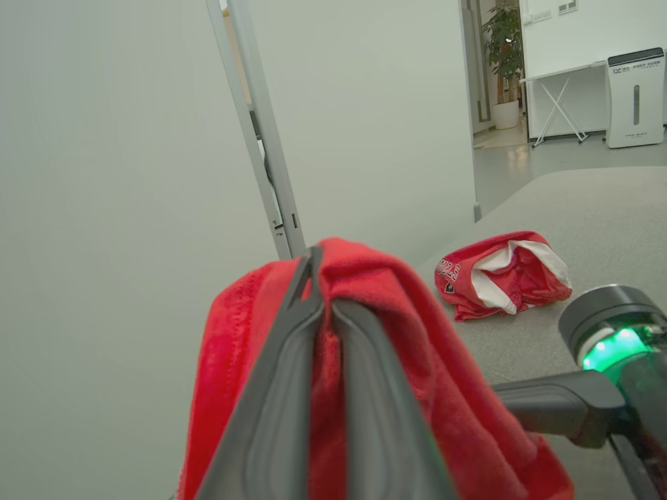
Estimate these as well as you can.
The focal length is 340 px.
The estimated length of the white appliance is 0.73 meters.
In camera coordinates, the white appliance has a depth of 2.53 meters.
